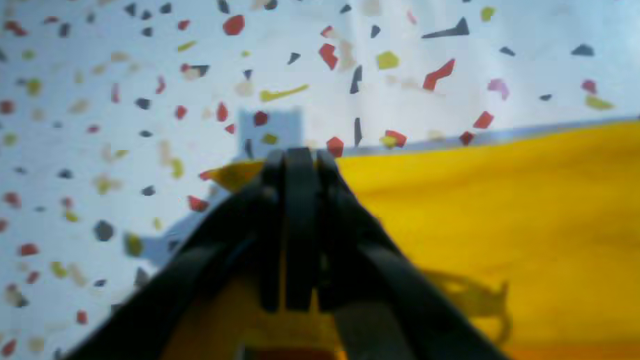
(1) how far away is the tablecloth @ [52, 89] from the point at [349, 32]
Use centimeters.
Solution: 20.1
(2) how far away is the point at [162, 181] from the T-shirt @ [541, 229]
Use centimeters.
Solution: 21.2
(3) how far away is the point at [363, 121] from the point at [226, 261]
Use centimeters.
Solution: 15.4
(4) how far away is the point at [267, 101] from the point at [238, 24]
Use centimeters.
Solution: 5.3
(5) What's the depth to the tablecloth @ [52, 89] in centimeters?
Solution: 25.0
